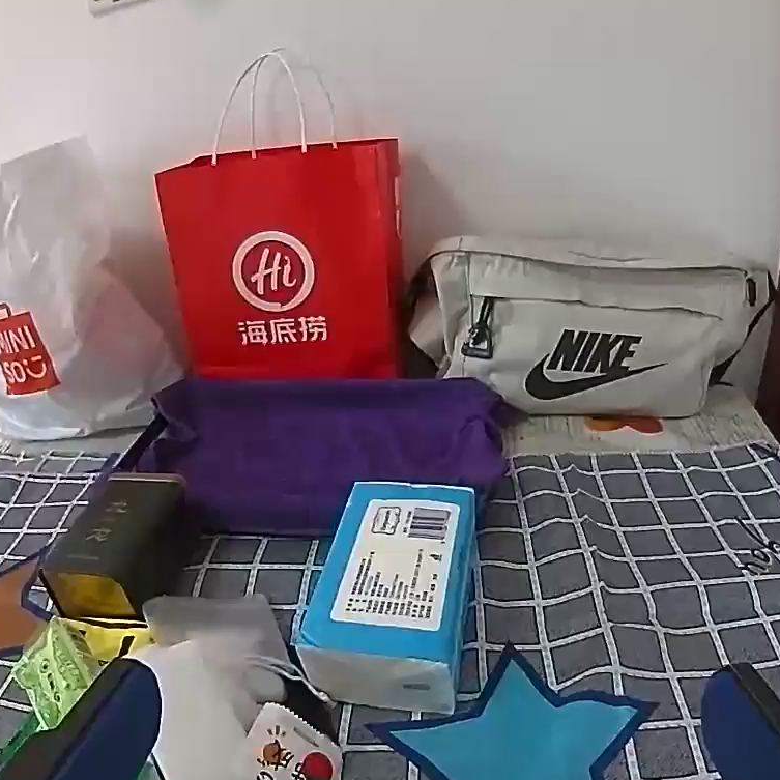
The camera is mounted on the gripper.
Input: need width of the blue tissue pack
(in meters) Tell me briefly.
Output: roughly 0.092 metres
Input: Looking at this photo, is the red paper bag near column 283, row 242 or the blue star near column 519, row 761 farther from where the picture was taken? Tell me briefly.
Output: Probably the red paper bag.
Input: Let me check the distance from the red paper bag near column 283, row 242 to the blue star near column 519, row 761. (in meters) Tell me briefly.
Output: About 0.504 metres apart.
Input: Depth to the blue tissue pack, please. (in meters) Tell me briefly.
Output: About 0.357 metres.
